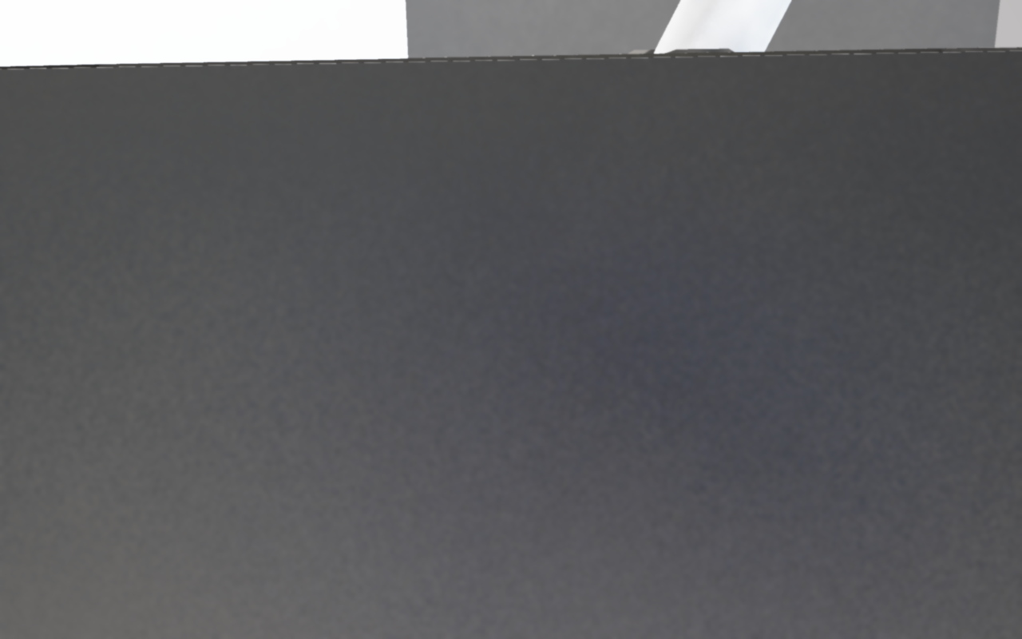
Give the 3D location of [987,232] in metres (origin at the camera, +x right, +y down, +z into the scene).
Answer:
(0.068, -0.013, 0.137)

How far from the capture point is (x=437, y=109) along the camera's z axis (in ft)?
0.46

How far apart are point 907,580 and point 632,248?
0.07 m

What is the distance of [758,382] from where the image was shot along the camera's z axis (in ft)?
0.48

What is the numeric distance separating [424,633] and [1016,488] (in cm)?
9.8

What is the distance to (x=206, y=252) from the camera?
0.15m

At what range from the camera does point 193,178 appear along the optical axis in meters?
0.15

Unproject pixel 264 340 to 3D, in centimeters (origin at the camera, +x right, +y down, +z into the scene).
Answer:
(-3.9, 0.3, 15.2)

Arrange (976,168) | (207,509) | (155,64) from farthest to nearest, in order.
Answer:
(155,64)
(207,509)
(976,168)

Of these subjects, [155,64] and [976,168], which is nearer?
[976,168]

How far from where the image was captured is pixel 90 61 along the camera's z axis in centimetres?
216.7

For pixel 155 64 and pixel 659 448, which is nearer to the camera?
pixel 659 448

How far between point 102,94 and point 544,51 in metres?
0.79

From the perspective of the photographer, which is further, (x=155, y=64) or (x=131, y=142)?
(x=155, y=64)

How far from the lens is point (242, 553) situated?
16.3 cm

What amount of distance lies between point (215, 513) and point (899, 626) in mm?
114

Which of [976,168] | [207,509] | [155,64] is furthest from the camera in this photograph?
[155,64]

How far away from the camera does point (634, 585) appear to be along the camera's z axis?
0.16 m

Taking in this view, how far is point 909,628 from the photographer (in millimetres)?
155

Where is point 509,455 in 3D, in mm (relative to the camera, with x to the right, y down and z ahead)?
(0, 22, 154)

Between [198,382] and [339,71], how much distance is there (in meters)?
0.06

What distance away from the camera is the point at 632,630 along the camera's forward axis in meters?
0.16

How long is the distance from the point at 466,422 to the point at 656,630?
0.156 feet
